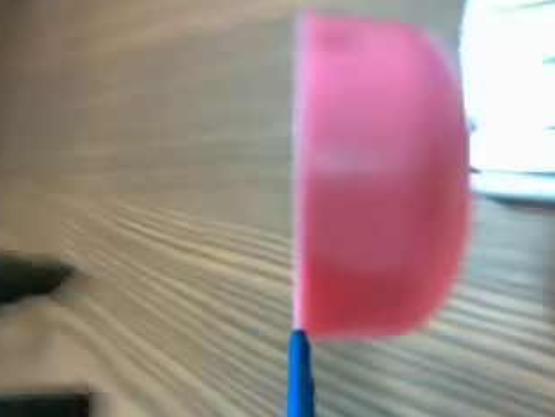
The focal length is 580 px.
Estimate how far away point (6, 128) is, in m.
0.650
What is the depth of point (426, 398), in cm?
22.2
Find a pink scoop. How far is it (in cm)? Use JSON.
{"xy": [380, 114], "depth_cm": 9.7}
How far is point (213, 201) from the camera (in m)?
0.340
